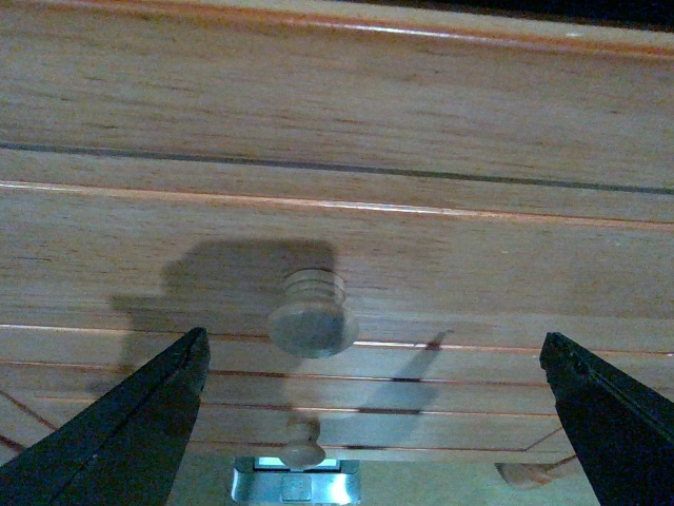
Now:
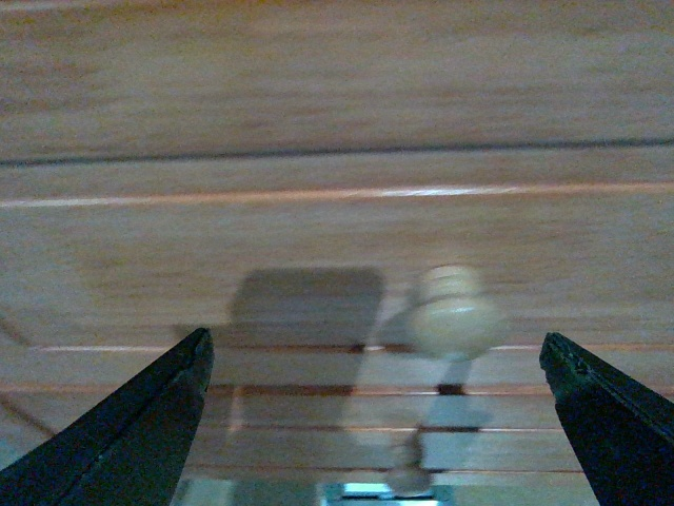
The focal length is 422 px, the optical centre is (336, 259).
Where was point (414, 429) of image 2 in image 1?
[307, 412]
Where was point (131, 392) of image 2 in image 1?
on the gripper
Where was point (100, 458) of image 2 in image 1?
on the gripper
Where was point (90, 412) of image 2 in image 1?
on the gripper
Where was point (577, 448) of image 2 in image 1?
on the gripper
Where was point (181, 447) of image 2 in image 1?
on the gripper
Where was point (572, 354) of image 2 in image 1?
on the gripper
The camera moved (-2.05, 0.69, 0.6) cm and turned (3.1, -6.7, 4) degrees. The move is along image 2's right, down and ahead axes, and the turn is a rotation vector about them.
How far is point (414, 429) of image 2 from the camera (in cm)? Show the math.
Match in image 1: (307, 412)
Lens distortion: small
Without the rotation = (307, 412) rotated by (-3.1, 6.7, -4) degrees = (368, 438)
Shift in x = 368 - 414 = -46 px
Pixels from centre = 368 - 336 = 32 px
Depth = (focal length · move right - pixels from centre · move ahead) / shift = (422 · (-2.05) - 32 · 0.6) / (-46) = (-865.1 - 19.2) / (-46) = -884.3 / (-46) = 19.2 cm
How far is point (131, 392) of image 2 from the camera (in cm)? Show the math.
Match in image 1: it moves with the camera, so can't triangulate
Depth by eye ≈ 7.6 cm
